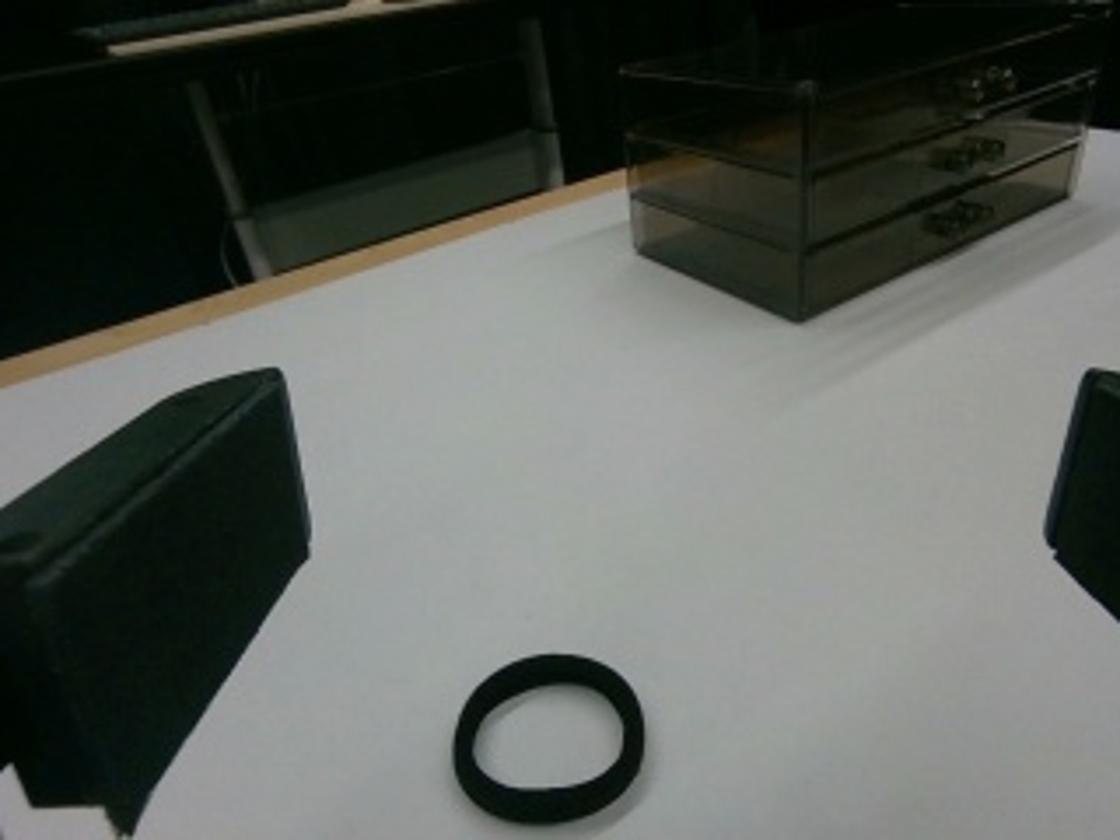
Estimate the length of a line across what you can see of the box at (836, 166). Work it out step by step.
Actual size ≈ 26.7 cm
Edges: (631, 211), (1090, 111)
Apparent size = √((1090 − 631)² + (211 − 111)²) = 470 px
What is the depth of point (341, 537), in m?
0.26
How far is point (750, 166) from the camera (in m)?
0.34
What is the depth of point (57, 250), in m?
1.55
